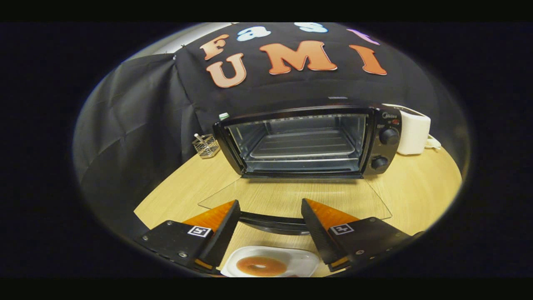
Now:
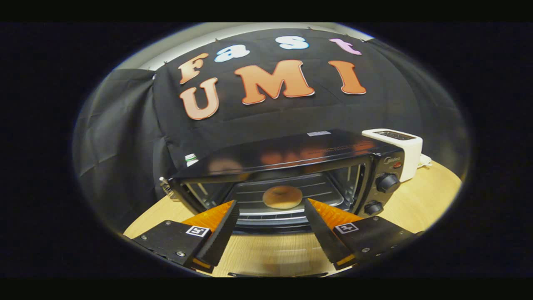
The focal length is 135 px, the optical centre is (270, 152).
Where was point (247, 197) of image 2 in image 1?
[274, 145]
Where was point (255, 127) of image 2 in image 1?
[281, 94]
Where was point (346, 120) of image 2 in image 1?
[364, 94]
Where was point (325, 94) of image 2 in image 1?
[347, 71]
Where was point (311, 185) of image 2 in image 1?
[330, 138]
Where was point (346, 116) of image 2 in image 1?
[364, 91]
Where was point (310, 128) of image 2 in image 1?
[331, 98]
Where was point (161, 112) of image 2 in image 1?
[188, 84]
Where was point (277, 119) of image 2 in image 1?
[301, 88]
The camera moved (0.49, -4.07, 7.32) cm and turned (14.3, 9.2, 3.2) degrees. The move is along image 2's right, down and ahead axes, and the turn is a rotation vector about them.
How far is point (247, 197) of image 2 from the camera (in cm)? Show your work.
Same point in image 1: (274, 145)
Lens distortion: too large to triangulate
Depth: about 31.5 cm
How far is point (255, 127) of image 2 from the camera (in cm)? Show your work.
Same point in image 1: (281, 94)
Lens distortion: too large to triangulate
Depth: about 59.9 cm
